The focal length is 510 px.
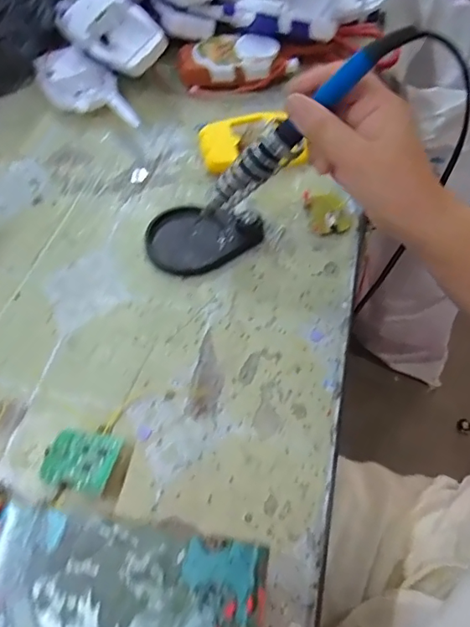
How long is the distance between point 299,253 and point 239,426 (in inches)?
5.89

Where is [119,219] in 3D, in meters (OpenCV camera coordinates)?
(-0.096, -0.079, 0.431)

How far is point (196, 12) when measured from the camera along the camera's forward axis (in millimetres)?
511

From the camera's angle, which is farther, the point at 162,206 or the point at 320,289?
the point at 162,206

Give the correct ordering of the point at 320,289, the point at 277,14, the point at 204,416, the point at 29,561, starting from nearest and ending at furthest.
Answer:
the point at 29,561
the point at 204,416
the point at 320,289
the point at 277,14

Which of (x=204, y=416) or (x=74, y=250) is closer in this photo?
(x=204, y=416)

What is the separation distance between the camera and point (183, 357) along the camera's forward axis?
37.1 centimetres

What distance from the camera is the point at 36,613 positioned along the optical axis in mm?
216

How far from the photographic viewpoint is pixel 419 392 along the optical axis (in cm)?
106.8

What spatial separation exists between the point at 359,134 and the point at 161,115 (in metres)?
0.28

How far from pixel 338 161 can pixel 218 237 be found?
0.471ft

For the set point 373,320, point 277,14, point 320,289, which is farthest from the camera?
point 373,320

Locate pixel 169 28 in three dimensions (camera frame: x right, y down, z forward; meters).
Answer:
(-0.069, -0.299, 0.514)

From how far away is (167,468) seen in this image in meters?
0.34

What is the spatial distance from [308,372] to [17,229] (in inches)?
10.44

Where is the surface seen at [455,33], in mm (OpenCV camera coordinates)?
(382, -485, 818)

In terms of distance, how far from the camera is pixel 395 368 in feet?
3.55

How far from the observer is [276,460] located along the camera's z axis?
33.3 centimetres

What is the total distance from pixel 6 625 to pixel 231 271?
258 mm

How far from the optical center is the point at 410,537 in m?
0.41

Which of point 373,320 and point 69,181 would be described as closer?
point 69,181

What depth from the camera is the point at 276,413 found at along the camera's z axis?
1.142 ft

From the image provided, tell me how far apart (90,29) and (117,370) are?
0.34 meters
